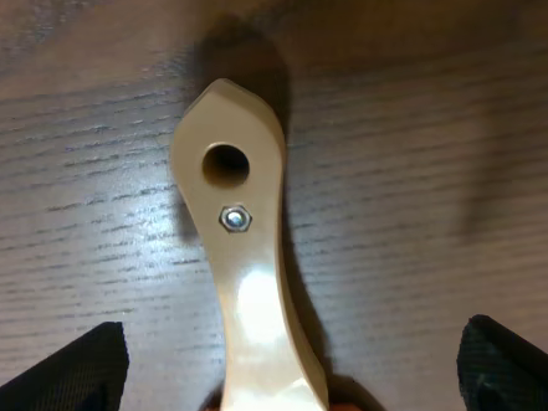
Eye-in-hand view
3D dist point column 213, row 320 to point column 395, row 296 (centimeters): 5.7
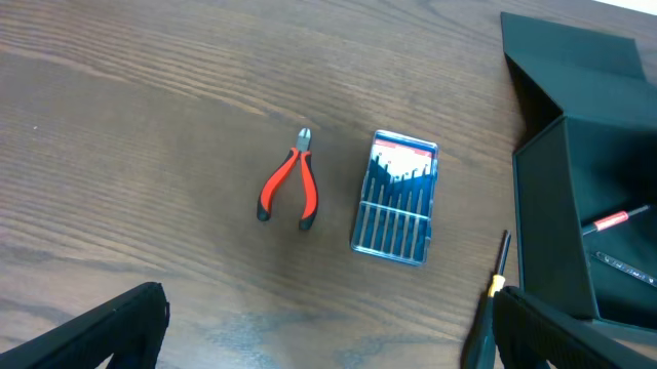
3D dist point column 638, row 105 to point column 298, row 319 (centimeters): 43.0
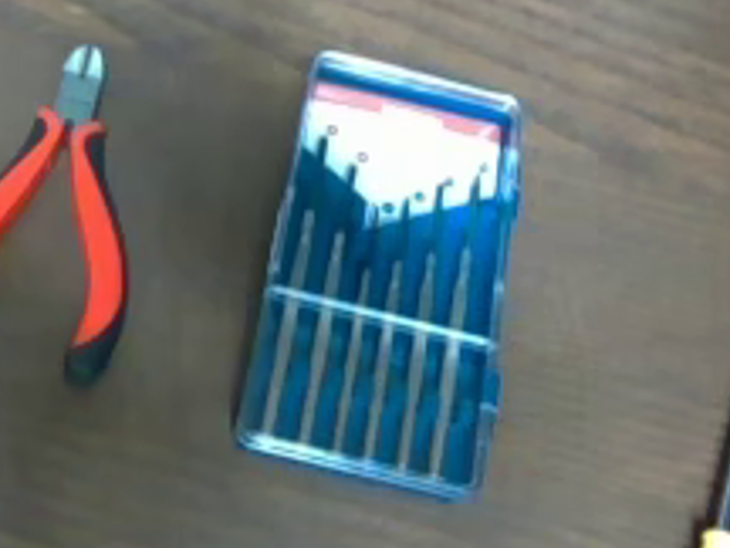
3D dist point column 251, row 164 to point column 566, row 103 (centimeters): 11.4
